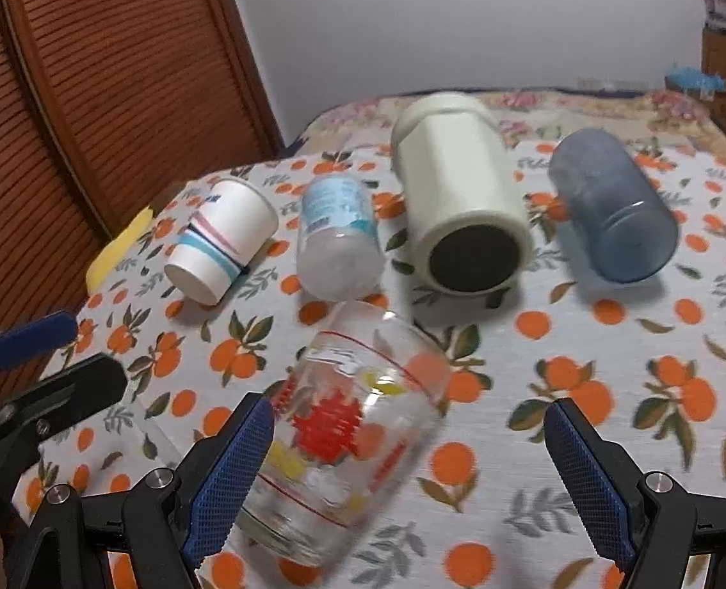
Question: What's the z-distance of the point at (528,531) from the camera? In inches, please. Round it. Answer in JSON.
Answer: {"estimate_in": 5}

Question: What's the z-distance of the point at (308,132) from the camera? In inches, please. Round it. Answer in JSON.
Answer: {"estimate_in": 50}

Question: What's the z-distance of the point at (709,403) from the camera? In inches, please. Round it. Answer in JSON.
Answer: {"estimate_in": 5}

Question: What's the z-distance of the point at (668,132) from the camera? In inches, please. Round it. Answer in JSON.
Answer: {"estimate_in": 31}

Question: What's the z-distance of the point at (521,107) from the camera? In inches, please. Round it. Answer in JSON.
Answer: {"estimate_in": 42}

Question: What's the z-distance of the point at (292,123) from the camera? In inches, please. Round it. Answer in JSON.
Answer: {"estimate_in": 91}

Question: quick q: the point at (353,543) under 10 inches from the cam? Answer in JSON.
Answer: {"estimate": true}

